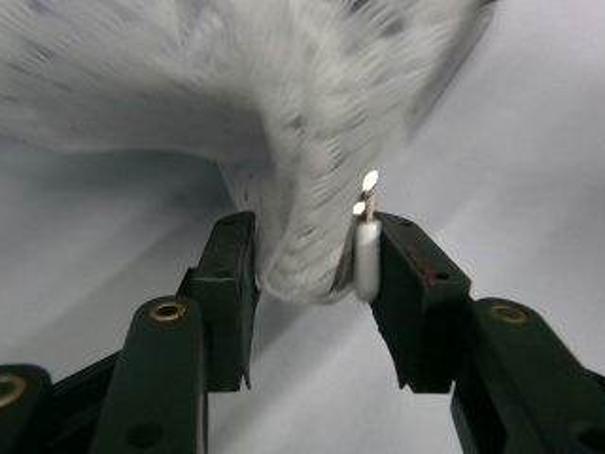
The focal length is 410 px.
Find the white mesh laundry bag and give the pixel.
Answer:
[316, 123]

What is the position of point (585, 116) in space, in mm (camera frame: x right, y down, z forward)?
(132, -52, 201)

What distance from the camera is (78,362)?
4.43 inches

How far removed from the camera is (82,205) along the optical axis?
0.12 metres

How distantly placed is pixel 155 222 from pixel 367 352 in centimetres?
8.2

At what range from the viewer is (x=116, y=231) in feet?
0.41

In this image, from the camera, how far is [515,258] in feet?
0.55

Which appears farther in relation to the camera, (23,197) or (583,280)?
(583,280)

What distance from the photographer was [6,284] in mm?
112

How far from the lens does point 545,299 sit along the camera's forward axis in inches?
6.55

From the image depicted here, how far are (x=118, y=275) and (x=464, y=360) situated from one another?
99 millimetres

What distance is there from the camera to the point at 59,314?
114 mm

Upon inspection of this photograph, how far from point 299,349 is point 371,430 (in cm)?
3.5

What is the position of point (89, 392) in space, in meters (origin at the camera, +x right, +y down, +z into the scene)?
(-0.030, 0.024, 0.056)

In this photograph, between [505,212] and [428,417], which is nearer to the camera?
[428,417]

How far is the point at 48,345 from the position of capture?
11.1 centimetres

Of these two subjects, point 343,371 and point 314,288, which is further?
point 343,371

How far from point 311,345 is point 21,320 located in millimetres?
87
